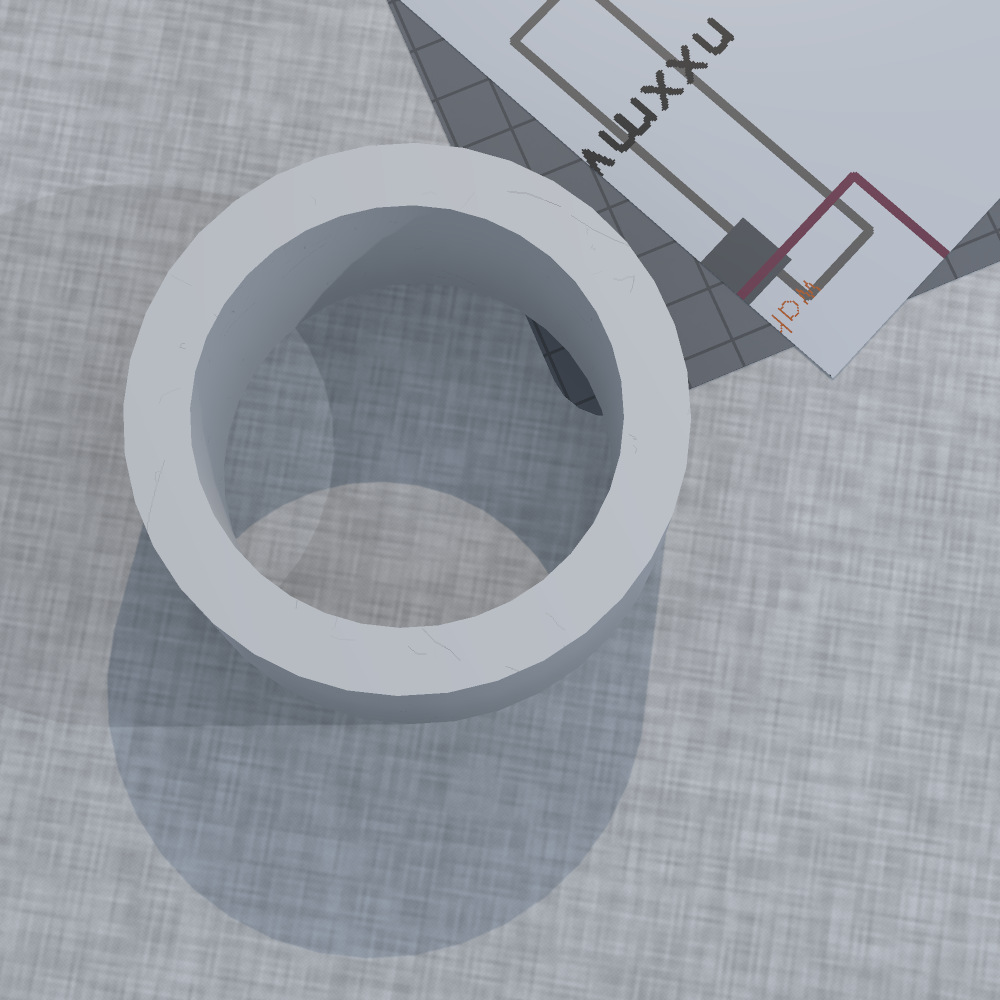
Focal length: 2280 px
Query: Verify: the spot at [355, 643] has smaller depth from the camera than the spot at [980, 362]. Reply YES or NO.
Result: YES.
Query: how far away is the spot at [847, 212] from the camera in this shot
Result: Around 456 millimetres.
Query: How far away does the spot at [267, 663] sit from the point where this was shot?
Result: Around 398 millimetres.
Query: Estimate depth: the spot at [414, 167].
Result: Around 408 millimetres.
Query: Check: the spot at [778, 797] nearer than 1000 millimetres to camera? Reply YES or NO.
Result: YES.
